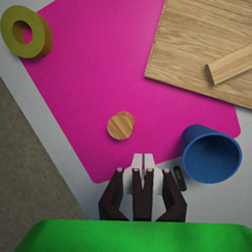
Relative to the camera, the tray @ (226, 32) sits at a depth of 0.20 m.
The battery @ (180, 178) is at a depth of 0.27 m.
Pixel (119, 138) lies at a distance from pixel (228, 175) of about 0.16 m.
